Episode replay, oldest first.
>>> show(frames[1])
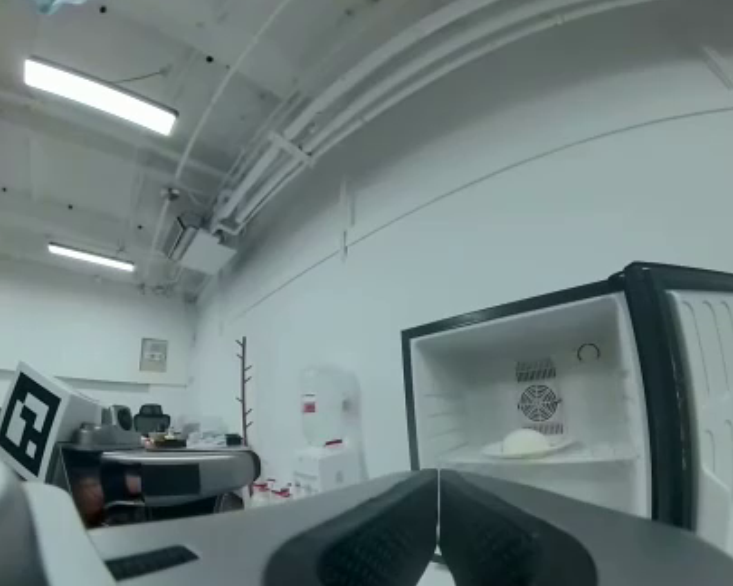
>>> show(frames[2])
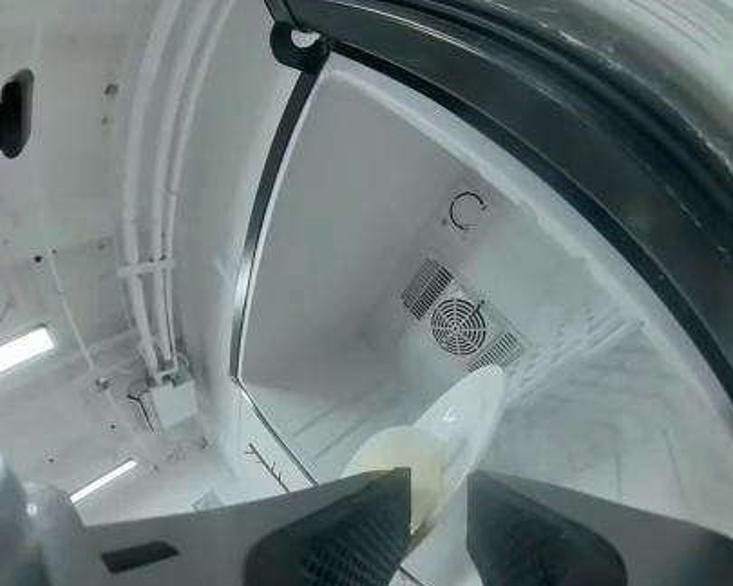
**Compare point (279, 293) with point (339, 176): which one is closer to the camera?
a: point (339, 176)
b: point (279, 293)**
a

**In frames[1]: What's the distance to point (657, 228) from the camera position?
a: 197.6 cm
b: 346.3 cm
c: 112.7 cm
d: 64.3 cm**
d

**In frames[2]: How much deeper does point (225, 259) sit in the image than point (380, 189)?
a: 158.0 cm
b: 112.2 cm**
a

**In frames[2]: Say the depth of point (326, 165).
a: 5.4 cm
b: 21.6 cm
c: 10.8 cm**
b

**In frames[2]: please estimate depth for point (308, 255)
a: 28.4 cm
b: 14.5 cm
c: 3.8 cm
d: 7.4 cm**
a

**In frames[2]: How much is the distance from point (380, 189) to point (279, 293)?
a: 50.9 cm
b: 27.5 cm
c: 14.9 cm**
c

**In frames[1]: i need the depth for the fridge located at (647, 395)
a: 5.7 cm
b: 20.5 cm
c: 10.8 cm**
b

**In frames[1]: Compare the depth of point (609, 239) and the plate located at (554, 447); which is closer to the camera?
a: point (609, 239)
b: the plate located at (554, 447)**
b

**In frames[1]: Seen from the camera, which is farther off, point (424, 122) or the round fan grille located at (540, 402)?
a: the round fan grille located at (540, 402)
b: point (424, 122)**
b

